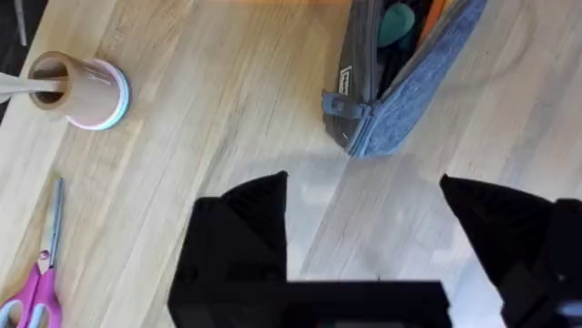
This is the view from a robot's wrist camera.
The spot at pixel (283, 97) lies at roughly 356 mm from the camera.
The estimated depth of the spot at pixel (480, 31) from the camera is 325 mm.
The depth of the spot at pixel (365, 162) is 341 mm.
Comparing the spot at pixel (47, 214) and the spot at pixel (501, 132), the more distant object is the spot at pixel (47, 214).
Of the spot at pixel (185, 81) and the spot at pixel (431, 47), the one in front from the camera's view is the spot at pixel (431, 47).
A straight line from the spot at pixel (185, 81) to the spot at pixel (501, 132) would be 332 mm long.
